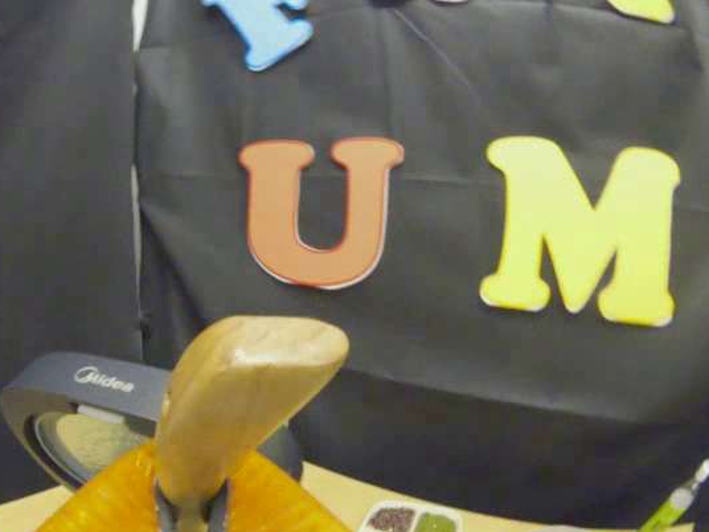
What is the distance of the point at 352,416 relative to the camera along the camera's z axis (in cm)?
79.1

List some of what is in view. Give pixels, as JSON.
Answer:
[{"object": "green bottle", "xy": [669, 511]}, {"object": "cooker lid", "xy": [78, 418]}]

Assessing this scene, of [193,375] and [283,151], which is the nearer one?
[193,375]

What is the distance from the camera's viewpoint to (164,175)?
0.876 m

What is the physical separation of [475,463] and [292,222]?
631 mm

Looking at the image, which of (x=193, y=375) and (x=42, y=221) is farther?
(x=42, y=221)

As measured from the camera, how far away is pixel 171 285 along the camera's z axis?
88.9 cm

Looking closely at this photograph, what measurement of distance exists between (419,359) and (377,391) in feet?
0.350

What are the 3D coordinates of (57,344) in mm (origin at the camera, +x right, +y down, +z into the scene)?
(-637, 205, 747)

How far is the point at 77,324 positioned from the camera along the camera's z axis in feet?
2.472

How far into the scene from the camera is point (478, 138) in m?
0.705

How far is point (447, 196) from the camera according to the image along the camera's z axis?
72.8 cm

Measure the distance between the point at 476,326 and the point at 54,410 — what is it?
661 millimetres

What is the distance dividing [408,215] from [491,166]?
0.607 ft

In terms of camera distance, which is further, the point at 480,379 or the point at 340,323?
the point at 340,323

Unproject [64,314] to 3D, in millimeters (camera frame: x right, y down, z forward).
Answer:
(-607, 121, 740)

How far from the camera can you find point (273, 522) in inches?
3.43

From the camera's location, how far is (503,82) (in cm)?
67.8
